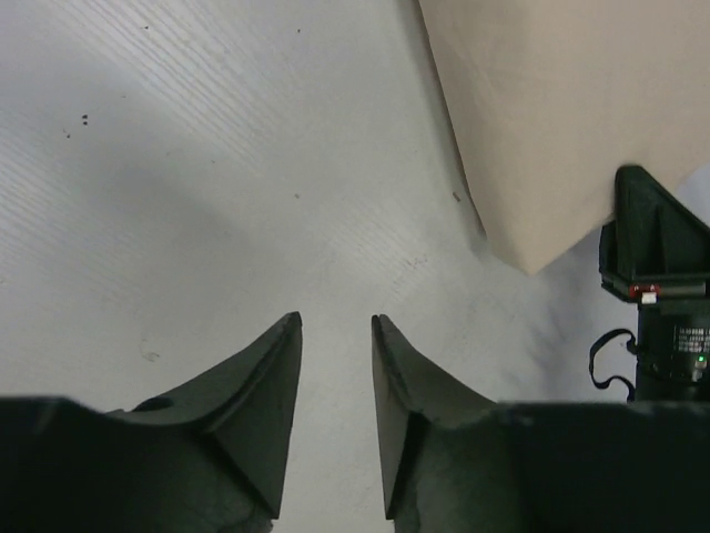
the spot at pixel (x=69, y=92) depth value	193 mm.
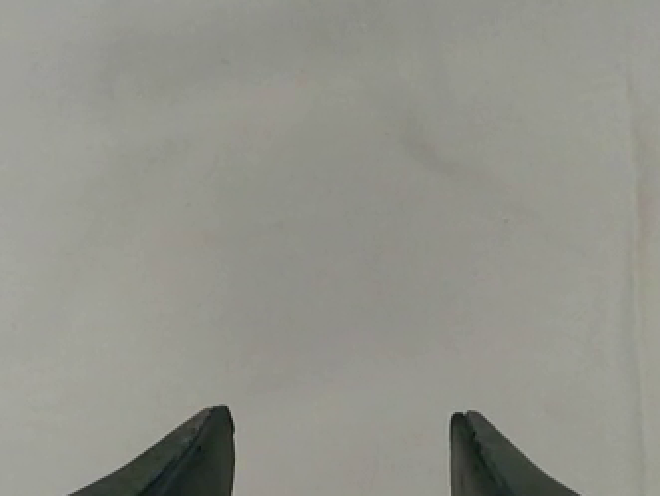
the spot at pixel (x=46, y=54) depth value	304 mm.
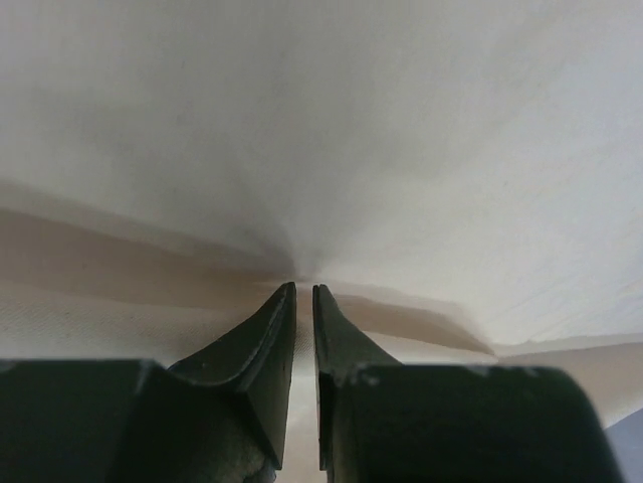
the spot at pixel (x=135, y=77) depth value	83 mm.
